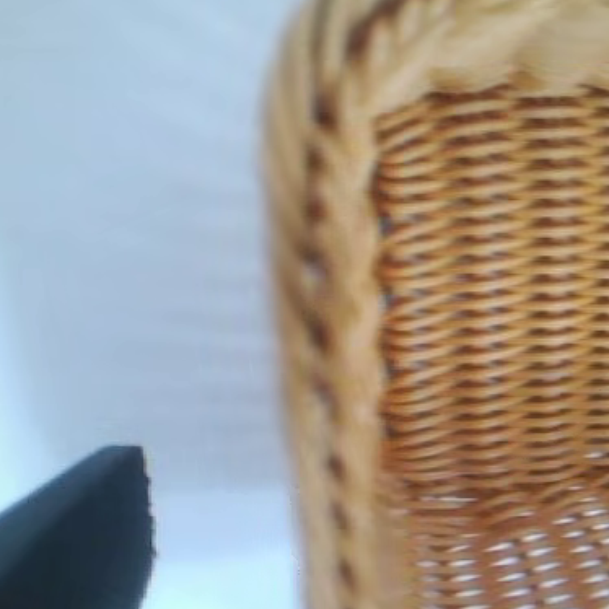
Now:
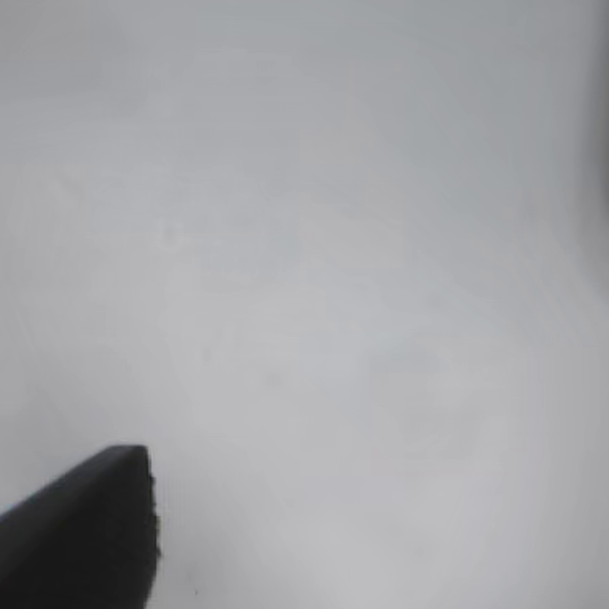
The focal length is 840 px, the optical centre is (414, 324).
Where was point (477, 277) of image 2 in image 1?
out of view
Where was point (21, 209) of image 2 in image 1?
out of view
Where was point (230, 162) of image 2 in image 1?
out of view
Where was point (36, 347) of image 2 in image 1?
out of view
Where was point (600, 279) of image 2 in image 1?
hidden
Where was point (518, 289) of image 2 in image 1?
hidden
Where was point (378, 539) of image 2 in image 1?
out of view
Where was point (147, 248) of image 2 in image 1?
out of view
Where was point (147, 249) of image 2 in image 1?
out of view
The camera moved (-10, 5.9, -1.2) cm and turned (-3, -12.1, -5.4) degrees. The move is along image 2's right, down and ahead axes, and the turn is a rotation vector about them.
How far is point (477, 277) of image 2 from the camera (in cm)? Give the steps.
Same point in image 1: out of view, so can't triangulate
Depth ≈ 27.2 cm
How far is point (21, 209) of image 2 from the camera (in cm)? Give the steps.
Same point in image 1: out of view, so can't triangulate
Depth ≈ 25.4 cm
